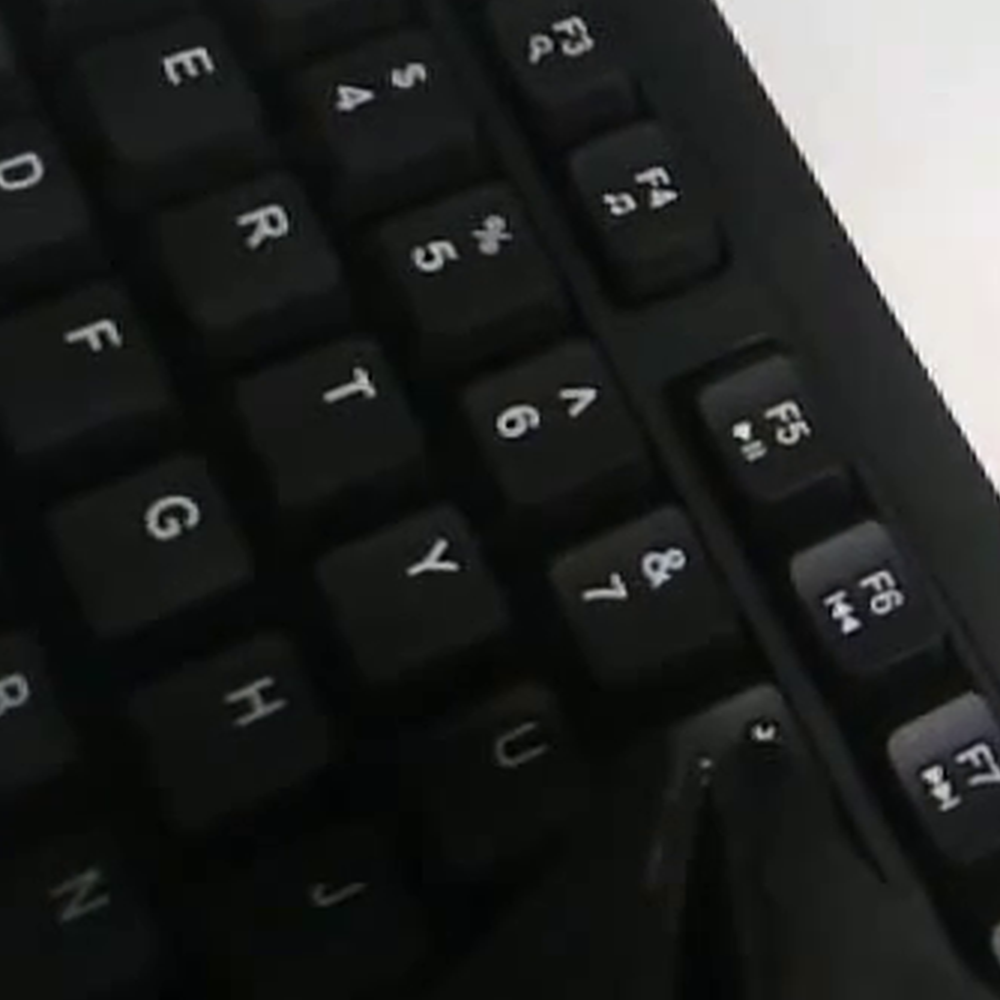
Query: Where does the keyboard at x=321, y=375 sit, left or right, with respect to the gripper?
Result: left
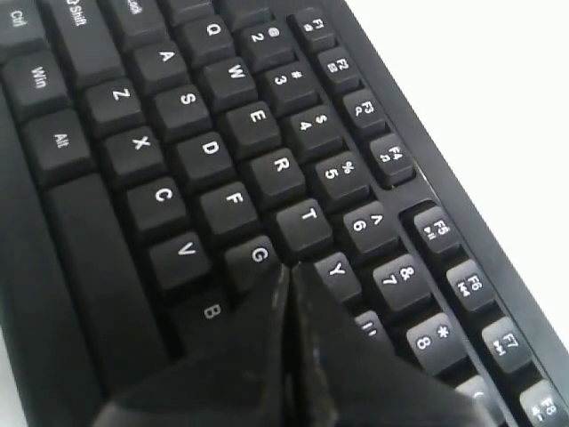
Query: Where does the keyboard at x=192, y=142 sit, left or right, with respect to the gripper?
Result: left
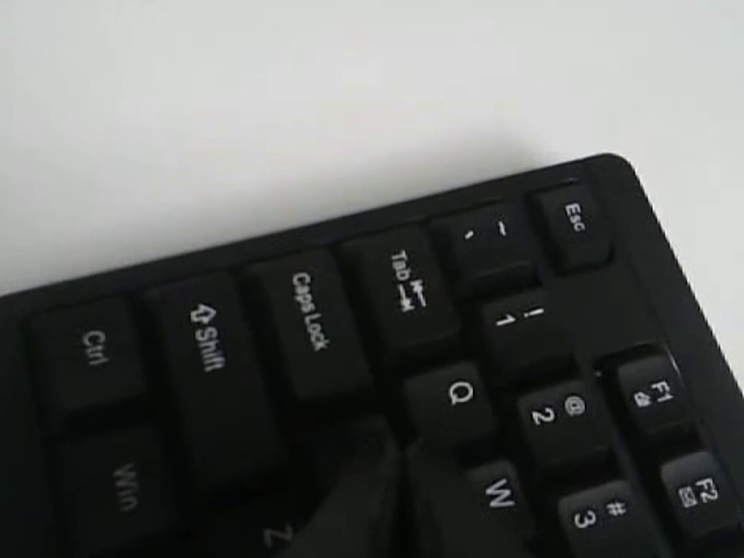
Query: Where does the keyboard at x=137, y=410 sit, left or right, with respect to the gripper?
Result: left
